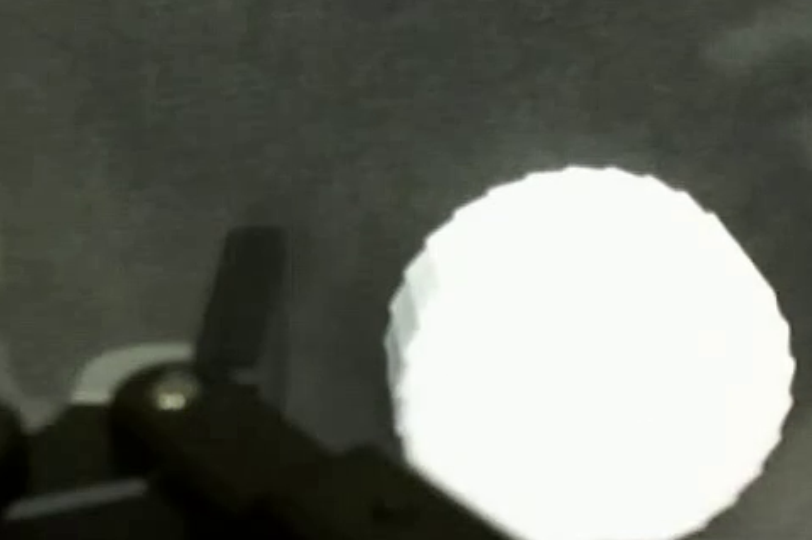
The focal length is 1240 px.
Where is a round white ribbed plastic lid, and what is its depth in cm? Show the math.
Location: (583, 337)
Edges: (424, 247), (757, 471)
Size in pixels = √((757 - 424)² + (471 - 247)²) = 401 px
Physical size ≈ 5.2 cm
Distance = focal length × physical size / size in pixels = 1240 × 5.2 / 401 = 16.1 cm
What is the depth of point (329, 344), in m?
0.170
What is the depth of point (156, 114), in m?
0.158
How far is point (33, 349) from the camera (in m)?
0.168
